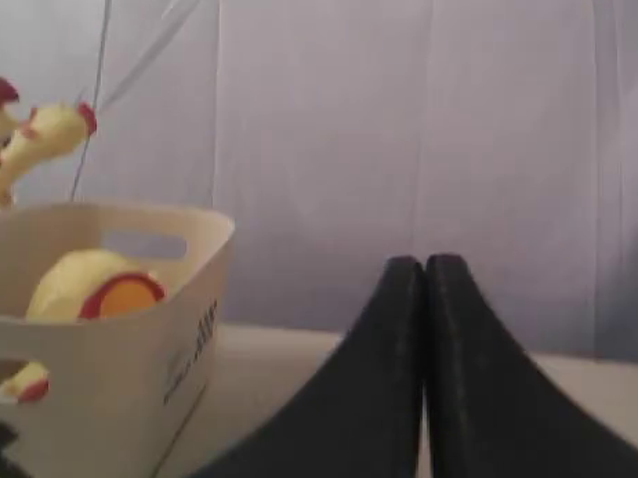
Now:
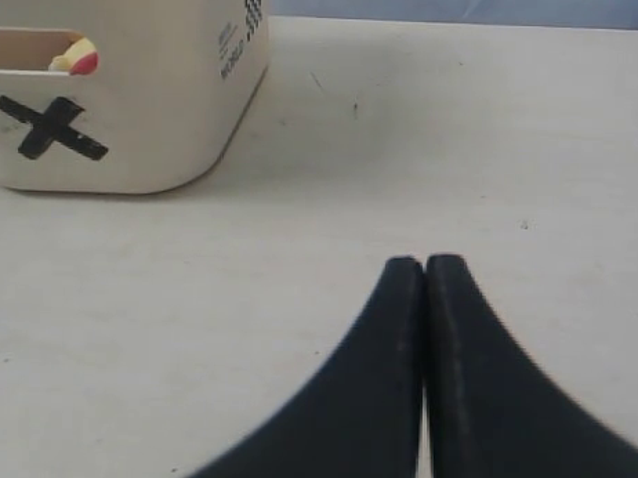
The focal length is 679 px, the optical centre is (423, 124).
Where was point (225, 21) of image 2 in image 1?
[177, 347]
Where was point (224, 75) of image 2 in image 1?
[166, 400]
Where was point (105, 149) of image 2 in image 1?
[31, 477]
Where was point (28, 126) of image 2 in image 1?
out of view
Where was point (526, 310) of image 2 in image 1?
out of view
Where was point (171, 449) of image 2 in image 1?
out of view
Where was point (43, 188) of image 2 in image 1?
out of view
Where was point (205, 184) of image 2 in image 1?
out of view
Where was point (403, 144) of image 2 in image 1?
out of view
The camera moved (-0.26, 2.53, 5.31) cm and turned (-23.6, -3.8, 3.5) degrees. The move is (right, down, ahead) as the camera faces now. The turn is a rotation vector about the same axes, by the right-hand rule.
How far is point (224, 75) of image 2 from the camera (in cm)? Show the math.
Match in image 1: (166, 400)
Lens distortion: small
With the camera's turn undone = (166, 400) rotated by (23.6, 3.8, -3.5) degrees = (241, 116)
Disparity in y = 116 − 75 = 41 px
Pixels from centre = 116 − 124 = -8 px
Depth = (focal length × move down − pixels from centre × move ahead) / disparity = (679 × 2.53 − (-8) × 5.31) / 41 = (1717.87 − (-42.48)) / 41 = 1760.35 / 41 = 42.9 cm
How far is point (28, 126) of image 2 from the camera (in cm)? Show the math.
Match in image 1: out of view, so can't triangulate
Estimated depth ≈ 39.9 cm
